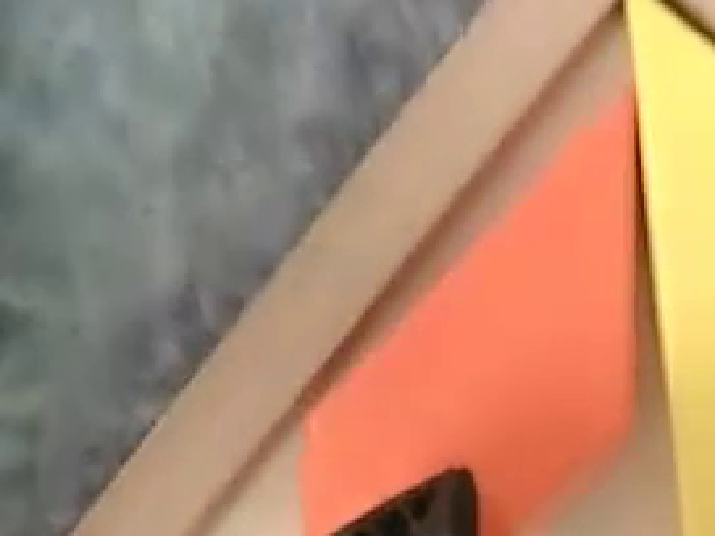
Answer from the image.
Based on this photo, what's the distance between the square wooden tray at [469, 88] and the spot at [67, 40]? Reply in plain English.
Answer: Between the square wooden tray at [469, 88] and the spot at [67, 40], the distance is 0.045 meters.
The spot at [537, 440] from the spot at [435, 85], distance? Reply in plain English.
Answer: The spot at [537, 440] and the spot at [435, 85] sit about 0.040 meters from each other.
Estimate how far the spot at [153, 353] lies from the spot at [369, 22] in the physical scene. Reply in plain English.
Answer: The direct distance between the spot at [369, 22] and the spot at [153, 353] works out to 0.045 meters.
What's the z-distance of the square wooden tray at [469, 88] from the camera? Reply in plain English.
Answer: In camera coordinates, the square wooden tray at [469, 88] has a depth of 0.126 meters.
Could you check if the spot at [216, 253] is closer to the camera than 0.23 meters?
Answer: Yes.
